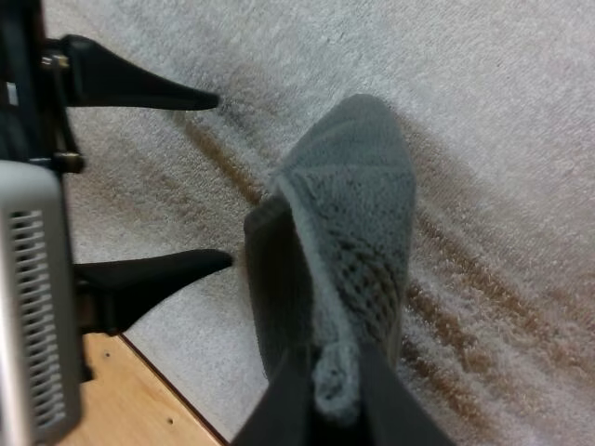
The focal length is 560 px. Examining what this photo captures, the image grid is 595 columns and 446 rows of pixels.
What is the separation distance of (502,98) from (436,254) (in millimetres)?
115

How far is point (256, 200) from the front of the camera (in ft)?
1.39

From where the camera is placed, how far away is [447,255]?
0.39 m

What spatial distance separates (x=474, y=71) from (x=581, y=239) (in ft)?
0.44

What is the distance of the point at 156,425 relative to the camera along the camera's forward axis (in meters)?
0.40

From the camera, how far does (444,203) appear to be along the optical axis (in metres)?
0.40

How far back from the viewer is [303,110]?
425 mm

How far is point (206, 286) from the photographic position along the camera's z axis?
1.416 ft

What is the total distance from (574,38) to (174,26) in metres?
0.29

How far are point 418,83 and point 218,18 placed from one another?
0.17m

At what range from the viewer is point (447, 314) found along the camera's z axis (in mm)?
386

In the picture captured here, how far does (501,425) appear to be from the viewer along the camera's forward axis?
37.9 cm

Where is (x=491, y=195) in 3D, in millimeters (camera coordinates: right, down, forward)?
(128, -25, 390)

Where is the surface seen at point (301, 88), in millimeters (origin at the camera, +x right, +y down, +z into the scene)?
(-2, -108, 427)

